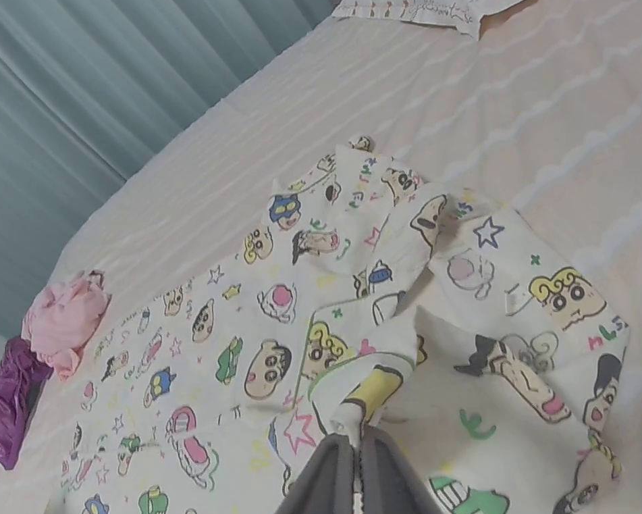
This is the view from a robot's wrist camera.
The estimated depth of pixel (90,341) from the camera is 586 millimetres.
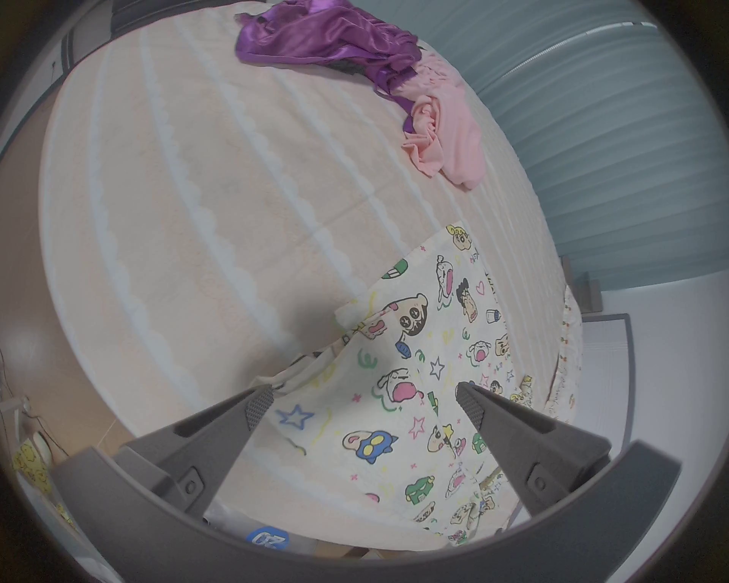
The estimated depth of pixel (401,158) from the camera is 234 millimetres.
